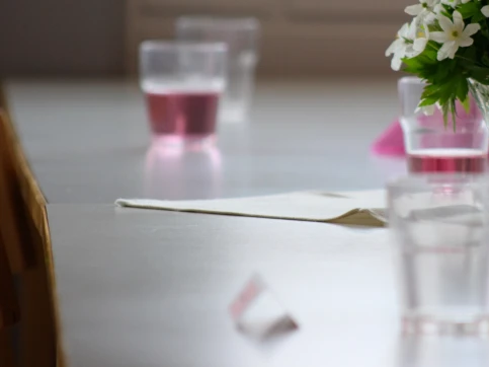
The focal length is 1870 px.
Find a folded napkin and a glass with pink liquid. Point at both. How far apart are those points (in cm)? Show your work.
Folded napkin: at (371, 207), depth: about 129.5 cm
Glass with pink liquid: at (182, 89), depth: about 182.4 cm
Offset in the image plane: about 20.9 cm
Depth offset = 182.4 - 129.5 = 52.9 cm
Straight-line distance = sqrt(offset in the image plane^2 + depth offset^2) = sqrt(20.9^2 + 52.9^2) = 56.9 cm
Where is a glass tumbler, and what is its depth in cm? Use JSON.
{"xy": [450, 250], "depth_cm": 96.1}
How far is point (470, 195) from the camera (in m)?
0.96
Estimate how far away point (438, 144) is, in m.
1.42
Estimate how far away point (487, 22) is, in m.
1.24
